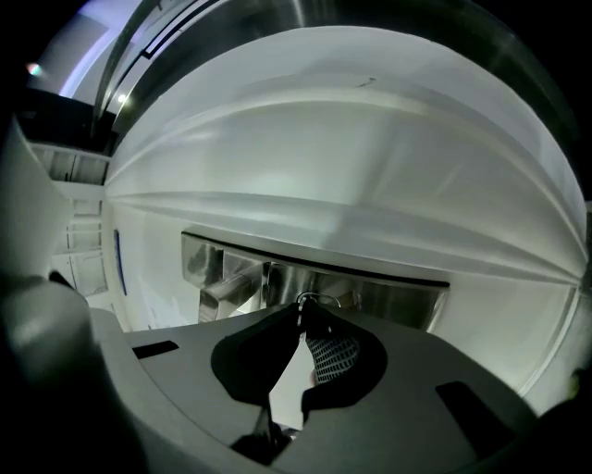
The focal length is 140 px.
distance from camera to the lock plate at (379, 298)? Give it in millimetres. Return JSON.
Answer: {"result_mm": 105}
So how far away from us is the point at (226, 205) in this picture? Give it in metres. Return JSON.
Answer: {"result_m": 0.11}
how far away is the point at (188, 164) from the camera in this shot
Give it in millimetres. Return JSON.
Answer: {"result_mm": 108}
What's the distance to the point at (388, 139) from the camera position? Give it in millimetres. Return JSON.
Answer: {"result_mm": 66}
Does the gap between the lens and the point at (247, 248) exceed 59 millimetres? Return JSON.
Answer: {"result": true}
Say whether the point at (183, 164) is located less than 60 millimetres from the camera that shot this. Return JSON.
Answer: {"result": false}
